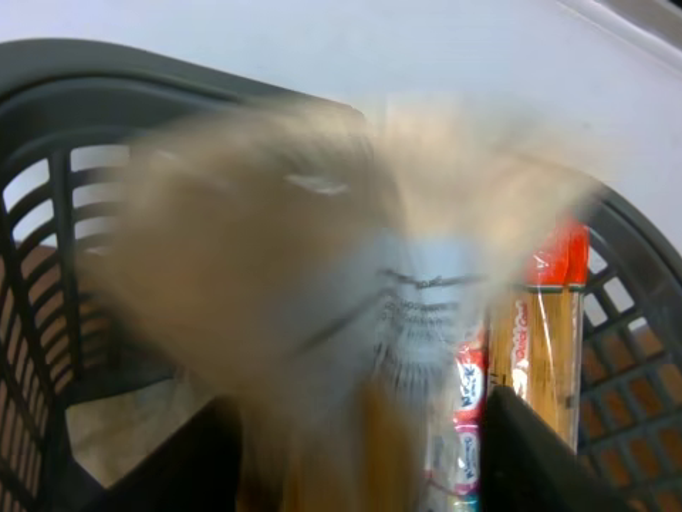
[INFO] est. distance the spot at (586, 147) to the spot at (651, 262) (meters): 0.125
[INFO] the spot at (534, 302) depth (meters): 0.313
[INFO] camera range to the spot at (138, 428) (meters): 0.334
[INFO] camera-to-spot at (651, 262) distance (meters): 0.337
